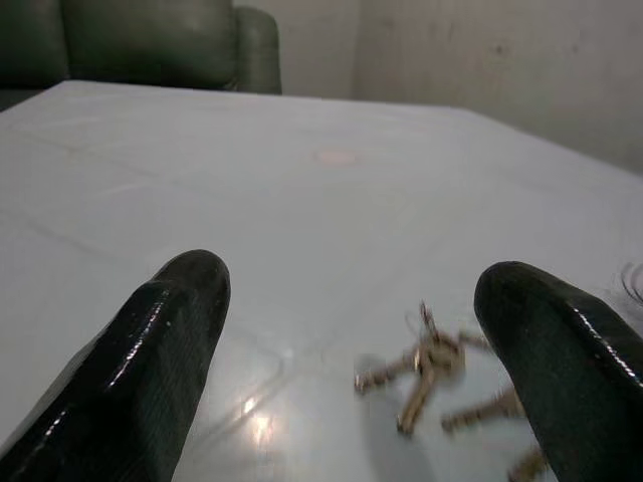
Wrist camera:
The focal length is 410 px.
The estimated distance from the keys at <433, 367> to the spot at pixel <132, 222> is 20.8 cm.
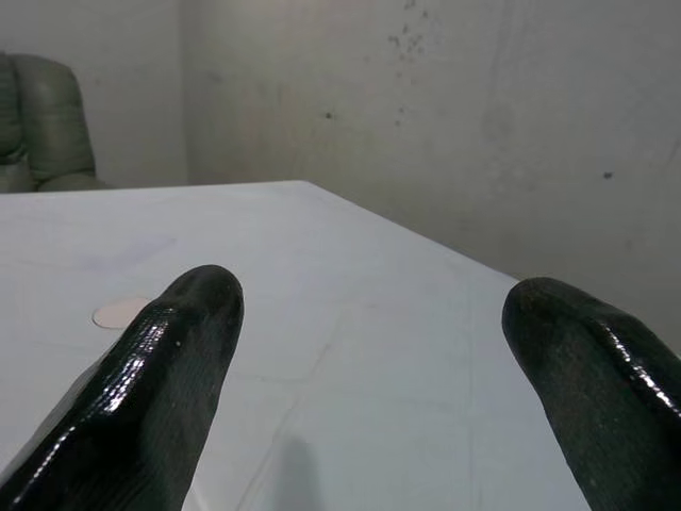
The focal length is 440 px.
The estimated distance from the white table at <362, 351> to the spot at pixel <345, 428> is 8.2 cm.
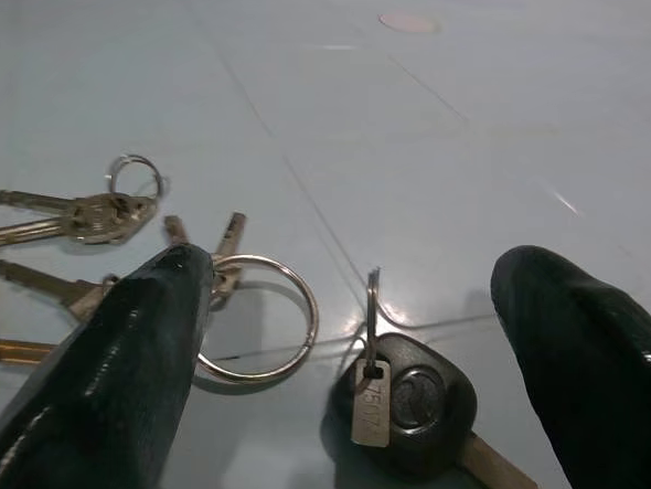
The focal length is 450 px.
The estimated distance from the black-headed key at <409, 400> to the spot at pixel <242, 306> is 5.4 cm.
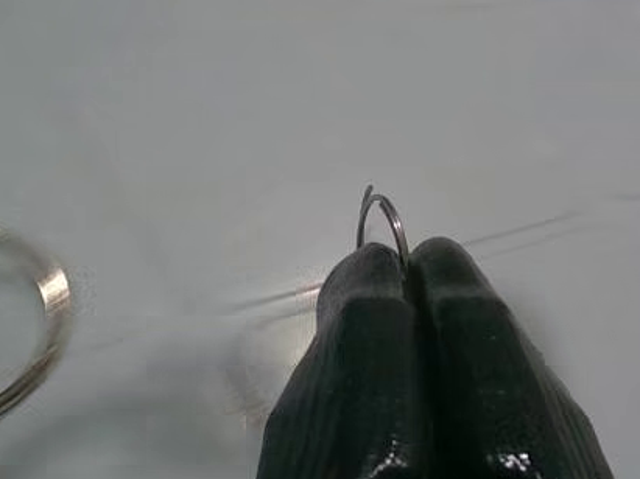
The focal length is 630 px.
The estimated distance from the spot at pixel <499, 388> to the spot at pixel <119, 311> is 8.5 cm.
